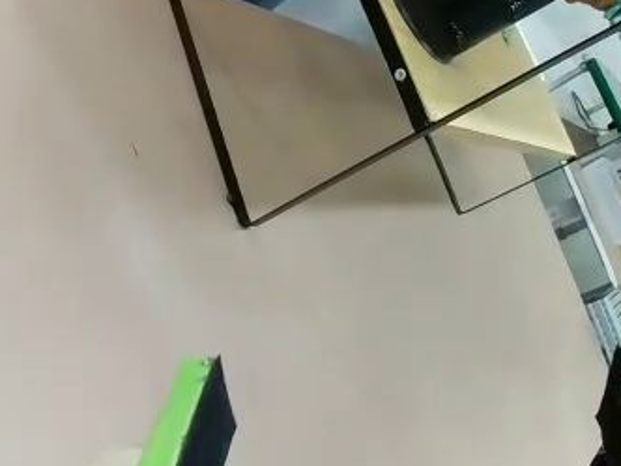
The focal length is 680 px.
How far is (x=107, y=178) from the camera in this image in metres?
0.397

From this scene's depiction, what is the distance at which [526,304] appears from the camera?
2.858 ft

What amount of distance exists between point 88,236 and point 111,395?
0.296ft

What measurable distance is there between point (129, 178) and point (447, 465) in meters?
0.366

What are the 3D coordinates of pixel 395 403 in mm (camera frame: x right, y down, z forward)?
(68, 140, 541)

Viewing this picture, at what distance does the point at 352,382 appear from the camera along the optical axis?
20.06 inches

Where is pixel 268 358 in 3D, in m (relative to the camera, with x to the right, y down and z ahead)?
(-0.029, 0.084, 0.449)

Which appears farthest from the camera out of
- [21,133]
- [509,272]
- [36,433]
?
[509,272]

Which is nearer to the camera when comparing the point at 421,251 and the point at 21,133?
the point at 21,133

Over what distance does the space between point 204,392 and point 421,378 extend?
48.1 cm

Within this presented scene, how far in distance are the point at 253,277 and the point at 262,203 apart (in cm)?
7.0

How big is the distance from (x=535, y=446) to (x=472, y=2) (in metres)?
0.531

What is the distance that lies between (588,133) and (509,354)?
177.4cm

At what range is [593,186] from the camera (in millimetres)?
2168

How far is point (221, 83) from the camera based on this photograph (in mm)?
531

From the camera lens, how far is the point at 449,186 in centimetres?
82.2

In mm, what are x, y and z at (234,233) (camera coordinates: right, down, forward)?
(-53, 0, 471)

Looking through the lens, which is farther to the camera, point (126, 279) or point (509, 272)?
point (509, 272)

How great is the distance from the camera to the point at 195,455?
4.88 inches

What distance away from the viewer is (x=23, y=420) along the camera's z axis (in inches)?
11.65

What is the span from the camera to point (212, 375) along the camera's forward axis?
14.1 centimetres

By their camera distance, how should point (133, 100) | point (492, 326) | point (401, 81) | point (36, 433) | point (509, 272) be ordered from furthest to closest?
1. point (509, 272)
2. point (492, 326)
3. point (133, 100)
4. point (401, 81)
5. point (36, 433)
